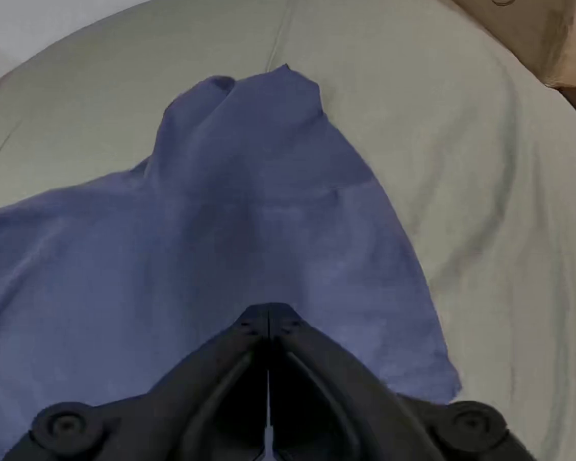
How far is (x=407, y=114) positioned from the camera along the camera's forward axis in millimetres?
247

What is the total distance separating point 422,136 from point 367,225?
10.7 centimetres

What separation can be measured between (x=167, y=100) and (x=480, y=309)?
369mm

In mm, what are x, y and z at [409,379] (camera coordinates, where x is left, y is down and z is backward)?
(-74, 92, -155)

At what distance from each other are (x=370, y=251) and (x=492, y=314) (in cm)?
10.0

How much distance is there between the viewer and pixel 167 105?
294mm

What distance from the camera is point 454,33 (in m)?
0.315

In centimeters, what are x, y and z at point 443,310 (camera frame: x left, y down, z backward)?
(-10.1, 5.5, -17.0)

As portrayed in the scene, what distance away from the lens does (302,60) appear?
0.997 feet

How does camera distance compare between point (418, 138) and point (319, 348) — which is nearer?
point (319, 348)

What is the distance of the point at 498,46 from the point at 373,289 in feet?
1.367

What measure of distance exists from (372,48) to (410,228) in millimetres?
248

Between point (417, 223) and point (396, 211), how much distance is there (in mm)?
18

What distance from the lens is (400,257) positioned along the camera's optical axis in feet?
0.616

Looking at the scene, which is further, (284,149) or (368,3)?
(368,3)

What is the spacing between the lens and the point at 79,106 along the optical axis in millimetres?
333

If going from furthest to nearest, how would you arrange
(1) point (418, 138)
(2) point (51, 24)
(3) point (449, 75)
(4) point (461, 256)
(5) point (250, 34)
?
(2) point (51, 24)
(5) point (250, 34)
(3) point (449, 75)
(1) point (418, 138)
(4) point (461, 256)

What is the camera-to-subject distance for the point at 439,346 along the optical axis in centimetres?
16.0

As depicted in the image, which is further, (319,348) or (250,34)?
(250,34)

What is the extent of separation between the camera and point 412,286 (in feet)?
0.587

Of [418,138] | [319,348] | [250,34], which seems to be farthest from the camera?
[250,34]

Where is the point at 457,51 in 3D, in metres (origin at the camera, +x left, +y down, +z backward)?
(-0.231, -0.224, -0.291)

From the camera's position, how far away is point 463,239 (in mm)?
189
